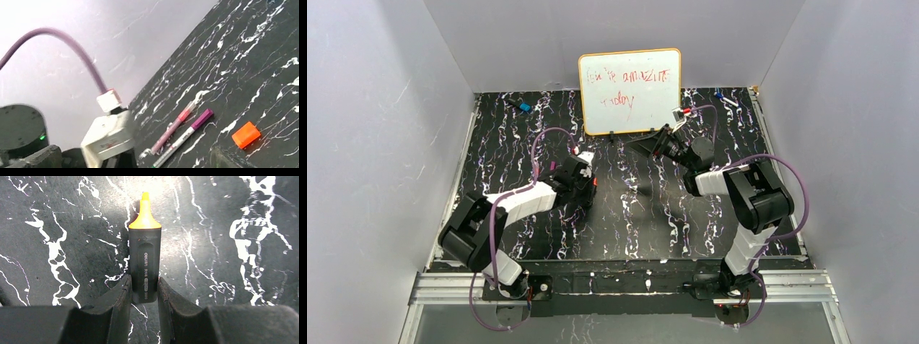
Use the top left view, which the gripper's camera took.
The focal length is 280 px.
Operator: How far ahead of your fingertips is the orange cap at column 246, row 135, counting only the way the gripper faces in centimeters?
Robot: 12.7 cm.
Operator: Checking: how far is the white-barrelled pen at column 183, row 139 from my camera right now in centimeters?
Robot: 46.3 cm.
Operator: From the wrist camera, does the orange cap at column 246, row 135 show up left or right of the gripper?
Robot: Right.
